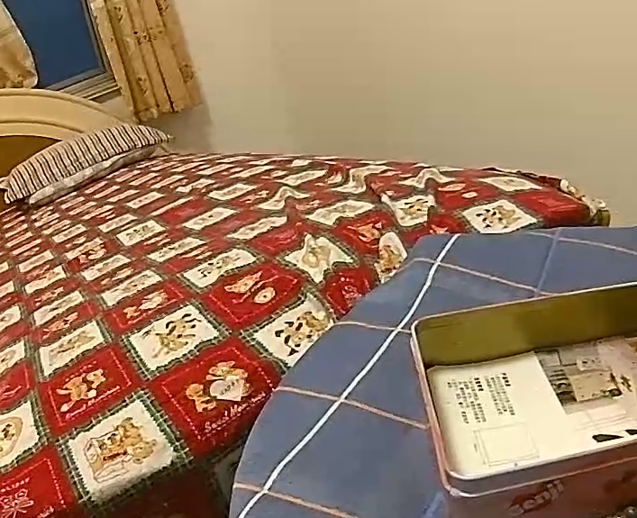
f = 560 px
Of the printed leaflet @ (577, 387) and the pink tin box @ (615, 478), the camera is closer to the pink tin box.
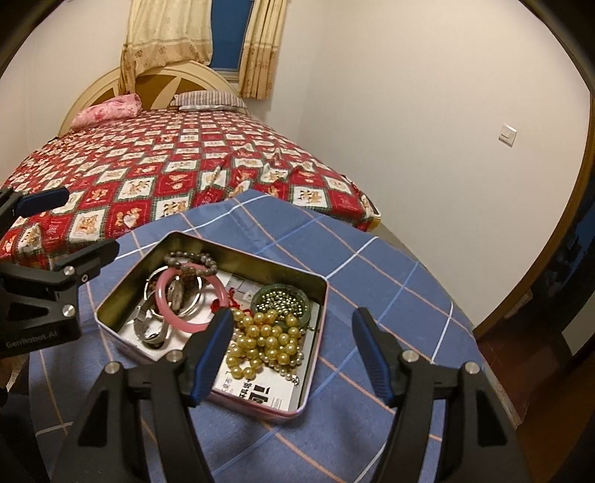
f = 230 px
Of the watch @ (149, 329) and point (409, 211), the camera is closer to the watch @ (149, 329).
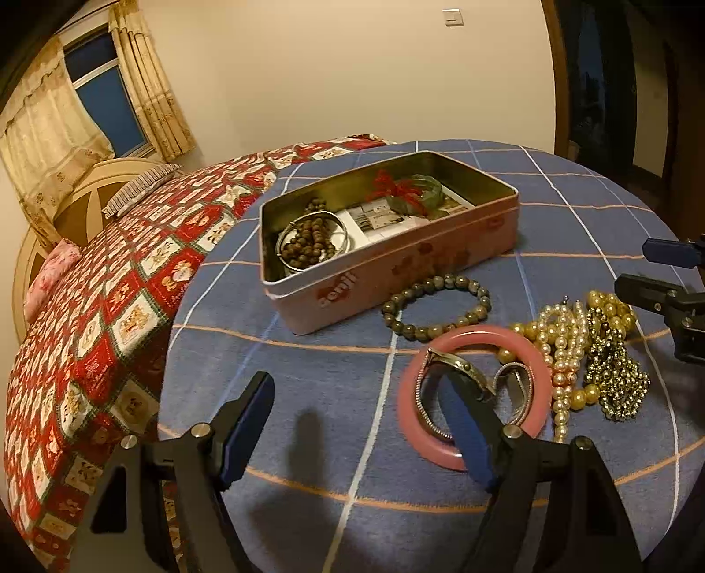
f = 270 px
Of point (544, 179) and the open pink tin @ (396, 260), the camera is closer to the open pink tin @ (396, 260).
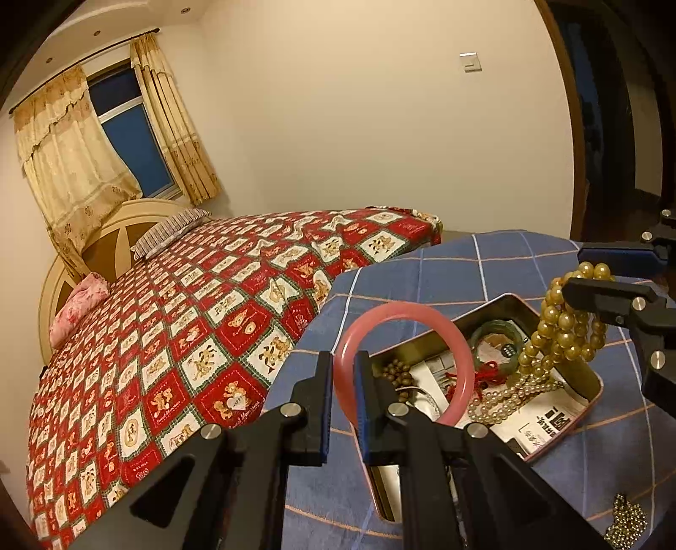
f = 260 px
Of point (475, 397) and point (172, 434), the camera is closer to point (475, 397).
